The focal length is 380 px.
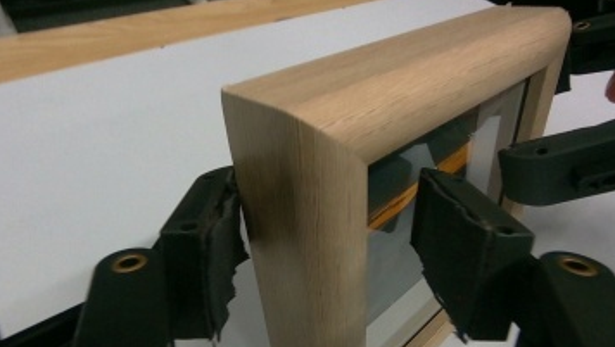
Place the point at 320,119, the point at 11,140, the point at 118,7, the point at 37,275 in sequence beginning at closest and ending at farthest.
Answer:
the point at 320,119
the point at 37,275
the point at 11,140
the point at 118,7

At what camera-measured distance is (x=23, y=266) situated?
6.14 inches

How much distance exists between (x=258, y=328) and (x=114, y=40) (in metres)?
0.285

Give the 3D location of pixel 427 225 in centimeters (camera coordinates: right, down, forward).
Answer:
(2.8, 1.2, 8.8)

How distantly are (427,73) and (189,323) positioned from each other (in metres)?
0.071

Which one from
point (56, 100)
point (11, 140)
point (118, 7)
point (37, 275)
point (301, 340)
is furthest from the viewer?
point (118, 7)

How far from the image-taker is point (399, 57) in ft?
0.275

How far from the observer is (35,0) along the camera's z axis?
144.1 centimetres

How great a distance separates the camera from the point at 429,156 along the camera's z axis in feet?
0.371

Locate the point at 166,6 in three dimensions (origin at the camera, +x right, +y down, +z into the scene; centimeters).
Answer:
(-60.0, -71.3, 158.9)

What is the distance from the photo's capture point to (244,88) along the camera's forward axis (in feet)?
0.255

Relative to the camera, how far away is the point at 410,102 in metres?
0.074

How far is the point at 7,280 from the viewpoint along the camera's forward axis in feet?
0.495

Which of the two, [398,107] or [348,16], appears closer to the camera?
[398,107]

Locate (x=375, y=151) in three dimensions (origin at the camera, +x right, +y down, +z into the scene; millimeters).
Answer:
(13, -4, 70)

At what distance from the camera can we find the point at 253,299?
6.49 inches

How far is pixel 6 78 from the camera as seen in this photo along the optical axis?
264 mm

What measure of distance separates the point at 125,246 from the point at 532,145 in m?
0.171

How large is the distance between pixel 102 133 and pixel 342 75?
7.52 inches

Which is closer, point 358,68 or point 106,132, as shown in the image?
point 358,68

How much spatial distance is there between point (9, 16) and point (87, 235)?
1.645 metres

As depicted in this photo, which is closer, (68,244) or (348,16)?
(68,244)

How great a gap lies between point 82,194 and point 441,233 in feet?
0.585
